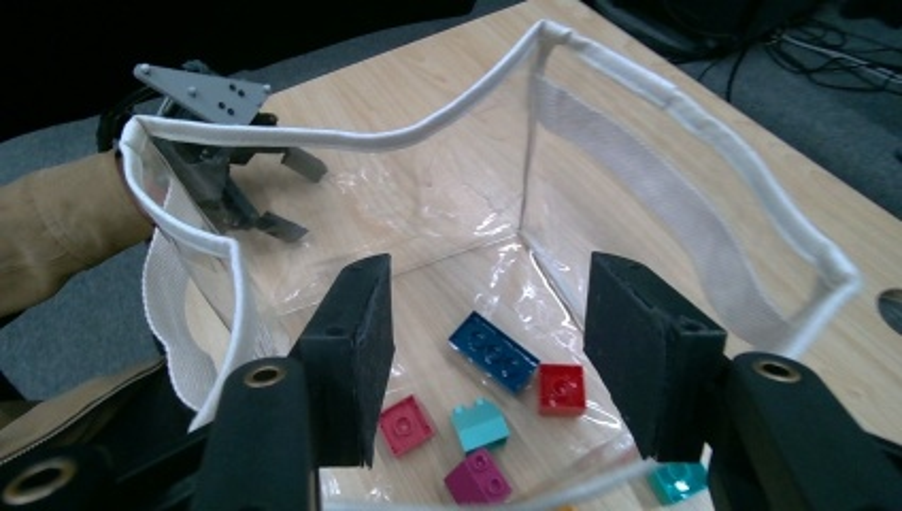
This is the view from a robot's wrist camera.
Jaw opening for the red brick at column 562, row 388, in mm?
32 millimeters or so.
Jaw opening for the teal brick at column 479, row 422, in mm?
33 millimeters or so.
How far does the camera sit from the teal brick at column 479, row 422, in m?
Roughly 0.300 meters from the viewpoint.
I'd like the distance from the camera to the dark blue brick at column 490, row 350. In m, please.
Roughly 0.345 meters from the viewpoint.
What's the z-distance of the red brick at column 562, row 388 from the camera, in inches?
I'd estimate 12.7 inches.
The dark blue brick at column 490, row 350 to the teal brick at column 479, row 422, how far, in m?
0.060 meters or so.
